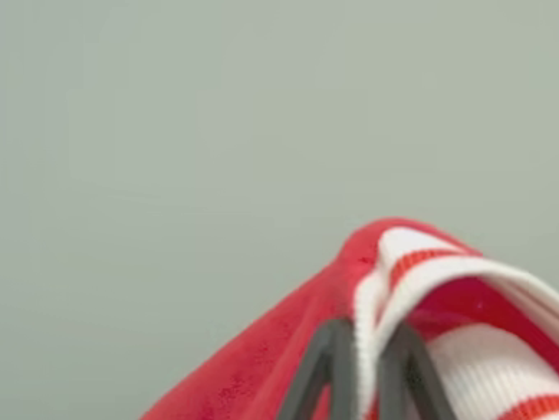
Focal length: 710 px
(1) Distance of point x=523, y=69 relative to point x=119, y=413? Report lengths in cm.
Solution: 43.6
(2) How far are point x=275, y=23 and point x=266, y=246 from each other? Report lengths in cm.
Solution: 16.4
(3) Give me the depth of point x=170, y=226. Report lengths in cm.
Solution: 54.5
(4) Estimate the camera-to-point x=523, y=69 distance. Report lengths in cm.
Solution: 49.3
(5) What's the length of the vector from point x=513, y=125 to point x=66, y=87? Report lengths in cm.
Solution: 31.4
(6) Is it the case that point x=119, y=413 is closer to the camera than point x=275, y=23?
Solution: no
